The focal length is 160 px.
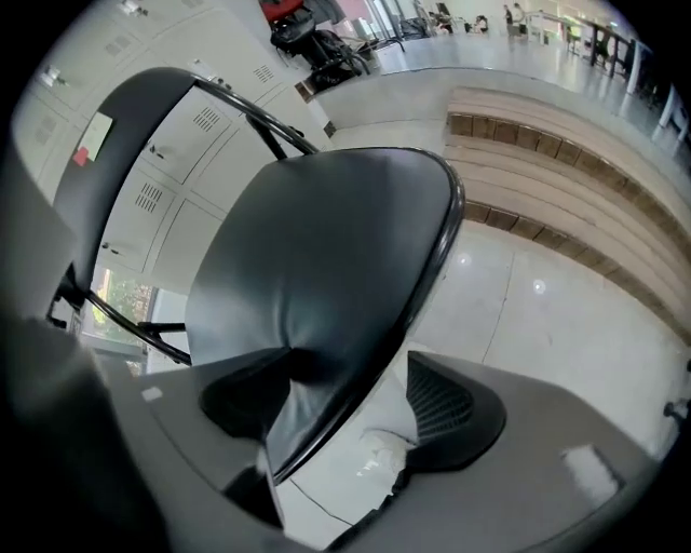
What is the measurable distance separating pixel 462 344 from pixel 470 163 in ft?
1.890

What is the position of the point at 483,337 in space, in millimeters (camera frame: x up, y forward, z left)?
(-185, 361, -369)

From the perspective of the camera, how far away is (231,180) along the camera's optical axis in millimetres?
434

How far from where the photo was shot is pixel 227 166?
40.3 centimetres

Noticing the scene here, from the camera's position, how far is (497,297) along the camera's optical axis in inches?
14.69

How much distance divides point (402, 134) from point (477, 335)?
3.254ft

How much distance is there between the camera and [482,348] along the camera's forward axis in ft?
1.157

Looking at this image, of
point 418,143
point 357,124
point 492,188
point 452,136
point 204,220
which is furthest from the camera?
point 357,124

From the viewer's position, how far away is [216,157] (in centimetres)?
36.1

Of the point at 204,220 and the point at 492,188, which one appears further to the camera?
the point at 204,220

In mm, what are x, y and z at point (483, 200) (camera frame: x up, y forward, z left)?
(207, 376, -388)

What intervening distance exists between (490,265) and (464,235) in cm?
12.6

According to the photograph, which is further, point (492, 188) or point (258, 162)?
point (258, 162)

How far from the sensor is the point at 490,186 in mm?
370

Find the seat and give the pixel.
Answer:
(325, 250)

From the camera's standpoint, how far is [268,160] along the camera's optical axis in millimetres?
502

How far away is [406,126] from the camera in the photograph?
72.1 cm

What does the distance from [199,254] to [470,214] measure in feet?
2.963
